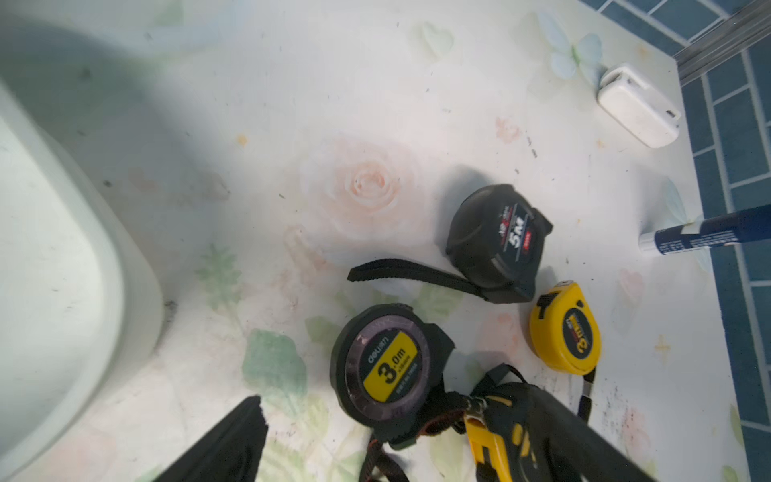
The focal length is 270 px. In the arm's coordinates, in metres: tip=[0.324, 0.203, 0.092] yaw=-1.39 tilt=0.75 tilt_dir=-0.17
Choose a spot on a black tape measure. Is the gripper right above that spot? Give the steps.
Black tape measure: pixel (392, 350)
Where the gripper would land: (362, 376)
Gap right in the image ≈ 0.016 m
Gap up in the image ≈ 0.012 m
Image right, in the arm's axes = (cos(yaw), sin(yaw)) = (cos(-1.39), sin(-1.39)) = (0.180, -0.984)
Image up, in the arm's axes = (-sin(yaw), cos(yaw)) = (0.984, 0.180)
Move = gap right · image right + gap up · image up = 0.016 · (0.180, -0.984) + 0.012 · (0.984, 0.180) = (0.015, -0.014) m
Goal = tip + move = (0.324, 0.203) + (0.015, -0.014) = (0.339, 0.189) m
Distance to move = √(0.015² + (-0.014)²) = 0.021 m
Lined up (within 0.02 m)? 0.021 ≥ 0.02, so no
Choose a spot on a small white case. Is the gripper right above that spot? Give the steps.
Small white case: pixel (630, 97)
Where the gripper would land: (362, 376)
Gap right in the image ≈ 0.295 m
Gap up in the image ≈ 0.250 m
Image right, in the arm's axes = (cos(yaw), sin(yaw)) = (cos(-1.39), sin(-1.39)) = (0.180, -0.984)
Image up, in the arm's axes = (-sin(yaw), cos(yaw)) = (0.984, 0.180)
Move = gap right · image right + gap up · image up = 0.295 · (0.180, -0.984) + 0.250 · (0.984, 0.180) = (0.299, -0.245) m
Goal = tip + move = (0.324, 0.203) + (0.299, -0.245) = (0.623, -0.042) m
Distance to move = √(0.299² + (-0.245)²) = 0.387 m
Lined up (within 0.02 m)? 0.387 ≥ 0.02, so no
